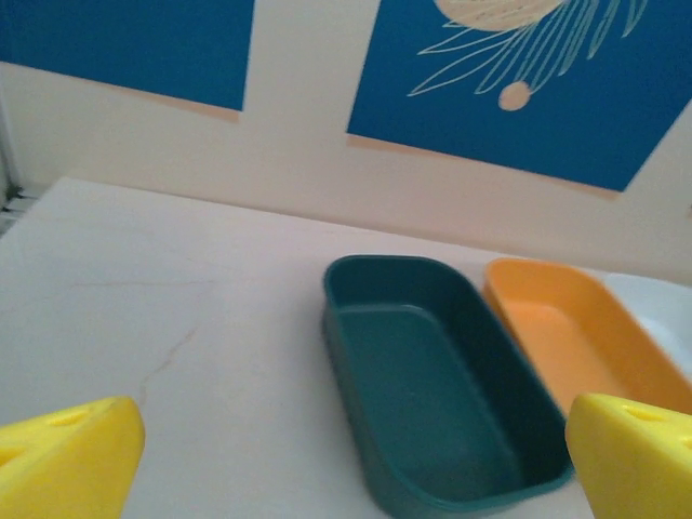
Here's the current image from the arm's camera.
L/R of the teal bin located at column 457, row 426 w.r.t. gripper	right
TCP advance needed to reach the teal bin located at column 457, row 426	20.4 centimetres
